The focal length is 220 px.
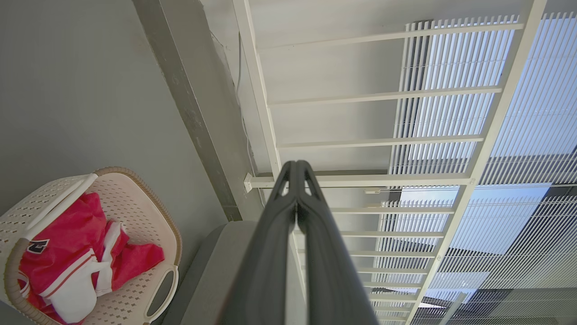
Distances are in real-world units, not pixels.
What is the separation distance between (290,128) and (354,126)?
320mm

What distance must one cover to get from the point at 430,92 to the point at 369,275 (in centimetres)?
121.0

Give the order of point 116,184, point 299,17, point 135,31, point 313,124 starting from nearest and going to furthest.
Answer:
point 116,184, point 135,31, point 299,17, point 313,124

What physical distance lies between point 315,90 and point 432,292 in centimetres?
179.1

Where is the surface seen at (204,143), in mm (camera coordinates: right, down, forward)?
(-290, -44, 778)

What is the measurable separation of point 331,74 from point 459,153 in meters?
0.655

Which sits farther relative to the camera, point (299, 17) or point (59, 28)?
point (299, 17)

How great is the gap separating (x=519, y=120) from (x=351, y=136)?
2.402ft

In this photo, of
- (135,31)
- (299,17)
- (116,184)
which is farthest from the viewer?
(299,17)

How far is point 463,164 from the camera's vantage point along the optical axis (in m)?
0.954

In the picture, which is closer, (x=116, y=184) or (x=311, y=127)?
(x=116, y=184)

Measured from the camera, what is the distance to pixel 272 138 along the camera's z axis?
885 mm

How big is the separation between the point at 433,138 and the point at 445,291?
1.504 metres

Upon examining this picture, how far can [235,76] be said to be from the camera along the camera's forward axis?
0.963 m

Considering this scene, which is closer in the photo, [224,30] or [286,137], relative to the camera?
[224,30]

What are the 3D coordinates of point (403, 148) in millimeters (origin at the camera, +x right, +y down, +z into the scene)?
(503, -32, 942)

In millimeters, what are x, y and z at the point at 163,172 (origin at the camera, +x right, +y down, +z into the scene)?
(-360, 50, 639)

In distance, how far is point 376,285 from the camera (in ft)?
4.639

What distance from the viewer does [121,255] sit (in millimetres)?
440

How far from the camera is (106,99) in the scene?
18.66 inches

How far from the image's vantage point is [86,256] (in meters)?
0.357

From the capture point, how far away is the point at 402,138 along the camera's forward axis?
85.1 cm

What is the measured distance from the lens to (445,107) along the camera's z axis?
832 millimetres
